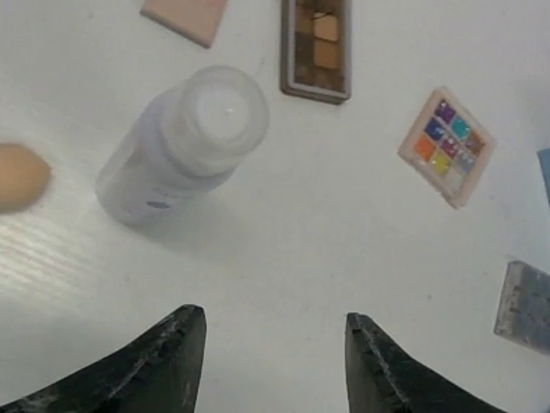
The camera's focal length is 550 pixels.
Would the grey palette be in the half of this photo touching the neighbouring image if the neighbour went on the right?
Yes.
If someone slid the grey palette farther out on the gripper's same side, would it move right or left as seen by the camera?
Right.
